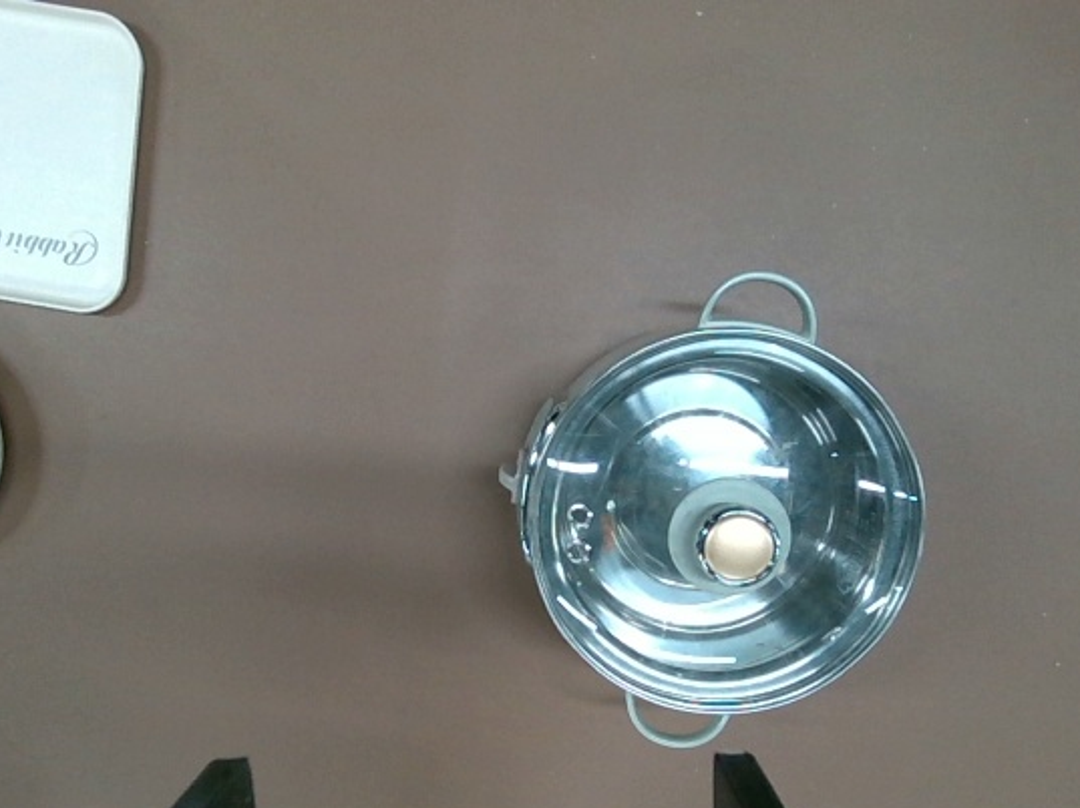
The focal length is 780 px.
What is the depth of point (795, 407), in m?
0.525
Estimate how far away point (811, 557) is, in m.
0.555
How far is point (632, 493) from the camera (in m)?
0.578
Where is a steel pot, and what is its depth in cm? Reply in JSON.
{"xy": [721, 491], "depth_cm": 44.8}
